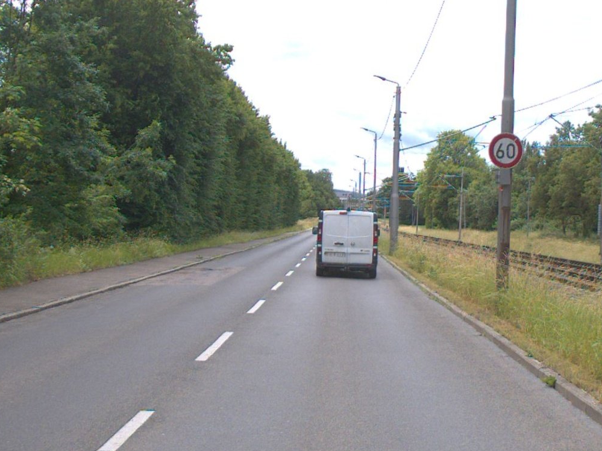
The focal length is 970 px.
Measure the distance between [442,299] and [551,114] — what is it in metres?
33.5

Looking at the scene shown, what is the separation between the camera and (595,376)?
962 centimetres

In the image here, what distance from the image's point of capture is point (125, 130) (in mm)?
43618

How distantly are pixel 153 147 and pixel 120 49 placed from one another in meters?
4.54

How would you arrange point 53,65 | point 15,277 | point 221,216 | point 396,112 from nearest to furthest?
point 15,277 < point 53,65 < point 396,112 < point 221,216

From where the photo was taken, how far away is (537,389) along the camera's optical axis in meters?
9.29

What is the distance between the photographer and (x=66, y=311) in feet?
58.0

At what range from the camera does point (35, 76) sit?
28.2 m

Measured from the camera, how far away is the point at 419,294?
23.0 metres

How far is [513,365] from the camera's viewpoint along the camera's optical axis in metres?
11.0

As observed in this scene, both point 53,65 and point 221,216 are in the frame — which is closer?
point 53,65

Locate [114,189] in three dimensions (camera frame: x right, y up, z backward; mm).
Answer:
(-7083, 1307, -37653)

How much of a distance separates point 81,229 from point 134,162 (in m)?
3.76

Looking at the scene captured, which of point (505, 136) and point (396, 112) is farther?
point (396, 112)

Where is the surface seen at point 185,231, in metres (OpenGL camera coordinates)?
(-5.76, -0.29, -49.24)

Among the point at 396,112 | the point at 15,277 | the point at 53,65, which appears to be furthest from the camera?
the point at 396,112

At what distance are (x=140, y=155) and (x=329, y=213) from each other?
10.9 meters

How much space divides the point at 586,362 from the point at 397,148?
41.5m

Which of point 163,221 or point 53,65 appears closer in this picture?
point 53,65

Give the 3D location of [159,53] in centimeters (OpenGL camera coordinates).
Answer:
(-682, 791, -4762)

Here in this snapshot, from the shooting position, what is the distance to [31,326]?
49.7ft

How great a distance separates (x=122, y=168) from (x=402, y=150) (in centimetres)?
1918

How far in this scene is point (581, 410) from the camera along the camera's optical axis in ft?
27.2
